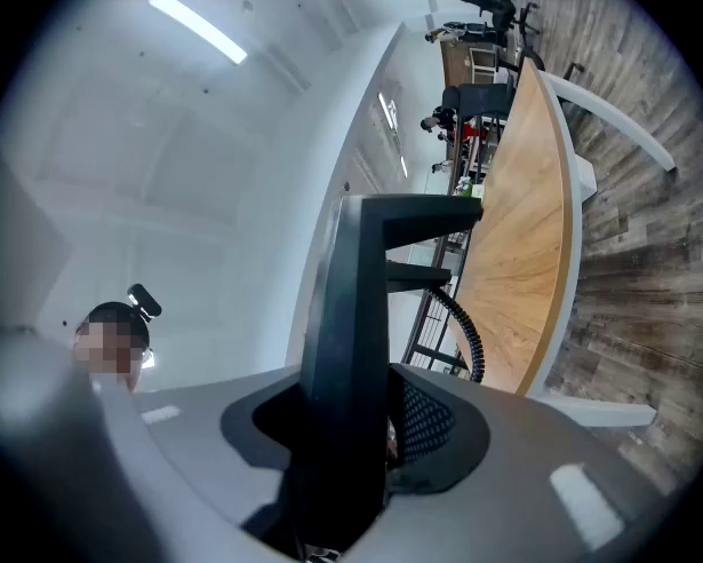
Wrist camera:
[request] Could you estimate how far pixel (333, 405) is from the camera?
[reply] Approximately 2.9 inches.
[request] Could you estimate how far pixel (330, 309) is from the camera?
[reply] Approximately 3.7 inches.
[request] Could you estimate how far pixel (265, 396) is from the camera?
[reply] Approximately 2.4 inches.
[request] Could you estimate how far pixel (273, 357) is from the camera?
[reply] Approximately 72.2 inches.
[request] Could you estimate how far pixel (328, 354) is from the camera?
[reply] Approximately 3.3 inches.
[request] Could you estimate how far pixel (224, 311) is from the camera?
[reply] Approximately 75.4 inches.
